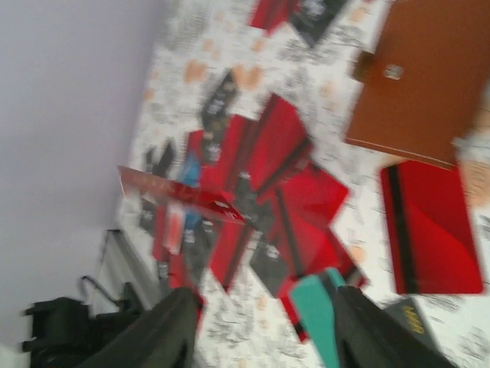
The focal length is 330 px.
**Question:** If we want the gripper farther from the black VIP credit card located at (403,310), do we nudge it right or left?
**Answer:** left

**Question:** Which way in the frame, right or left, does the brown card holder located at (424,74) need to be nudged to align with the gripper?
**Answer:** left

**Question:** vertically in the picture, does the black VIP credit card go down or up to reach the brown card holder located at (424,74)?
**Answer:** up

